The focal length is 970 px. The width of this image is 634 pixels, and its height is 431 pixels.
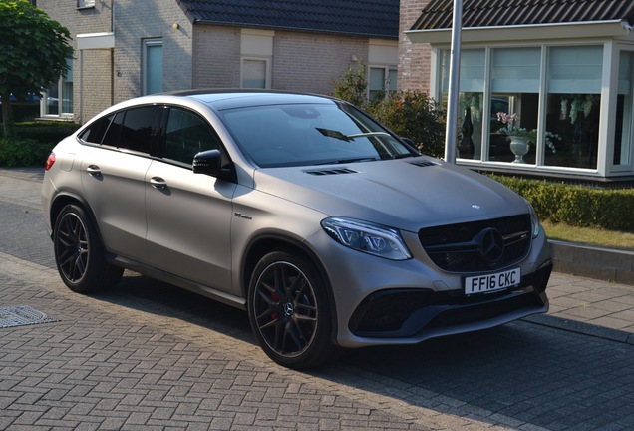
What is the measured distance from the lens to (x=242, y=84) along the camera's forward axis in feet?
84.7

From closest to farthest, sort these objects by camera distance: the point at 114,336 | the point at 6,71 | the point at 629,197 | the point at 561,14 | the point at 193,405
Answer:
the point at 193,405, the point at 114,336, the point at 629,197, the point at 561,14, the point at 6,71

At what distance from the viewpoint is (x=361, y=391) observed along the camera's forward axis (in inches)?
233

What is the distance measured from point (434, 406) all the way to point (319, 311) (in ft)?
3.08

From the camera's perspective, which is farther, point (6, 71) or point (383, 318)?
point (6, 71)

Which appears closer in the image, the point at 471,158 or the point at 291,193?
the point at 291,193

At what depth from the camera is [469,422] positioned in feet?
17.6

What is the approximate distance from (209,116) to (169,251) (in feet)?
3.53

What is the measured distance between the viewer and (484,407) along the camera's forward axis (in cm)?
562

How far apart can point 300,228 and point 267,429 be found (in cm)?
145

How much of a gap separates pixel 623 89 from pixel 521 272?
9.61 m

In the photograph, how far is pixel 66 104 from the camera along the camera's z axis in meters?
31.6

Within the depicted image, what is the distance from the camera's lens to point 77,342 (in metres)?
6.92

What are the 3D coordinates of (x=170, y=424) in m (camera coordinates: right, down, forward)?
(-0.79, 1.13, 5.21)

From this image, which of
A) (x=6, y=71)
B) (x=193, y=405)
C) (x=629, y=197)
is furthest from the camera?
(x=6, y=71)

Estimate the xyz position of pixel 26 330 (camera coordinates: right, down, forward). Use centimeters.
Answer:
(-218, 87, 727)

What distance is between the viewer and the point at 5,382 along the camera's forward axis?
594cm

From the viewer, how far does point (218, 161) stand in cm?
688

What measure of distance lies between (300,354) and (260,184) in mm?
1215

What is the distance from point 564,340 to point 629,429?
2.02 meters

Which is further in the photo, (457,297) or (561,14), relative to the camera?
(561,14)

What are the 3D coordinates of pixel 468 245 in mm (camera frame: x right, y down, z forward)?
(966, 194, 6184)

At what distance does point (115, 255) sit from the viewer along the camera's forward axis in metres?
8.12
